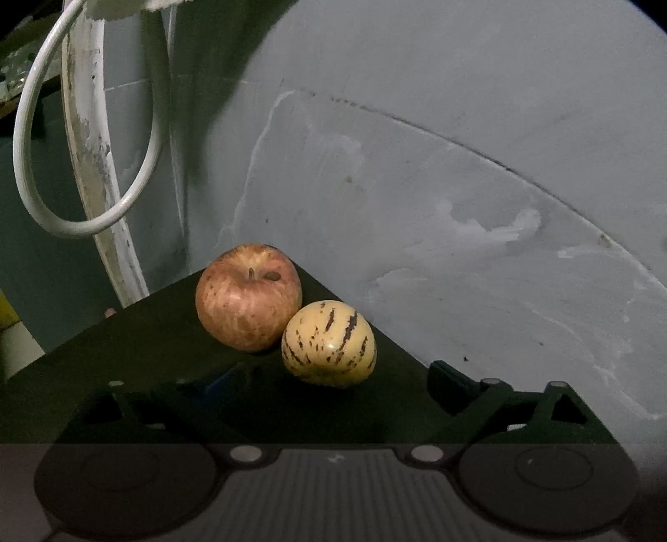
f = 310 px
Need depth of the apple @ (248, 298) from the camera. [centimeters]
16.2 centimeters.
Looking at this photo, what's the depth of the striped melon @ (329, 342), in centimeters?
15.5 centimeters.
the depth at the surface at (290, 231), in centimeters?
25.5 centimeters.
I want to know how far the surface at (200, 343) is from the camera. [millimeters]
192 millimeters.
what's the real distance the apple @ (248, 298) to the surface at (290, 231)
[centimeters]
10.7 centimeters.
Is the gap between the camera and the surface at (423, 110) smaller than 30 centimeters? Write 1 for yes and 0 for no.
1
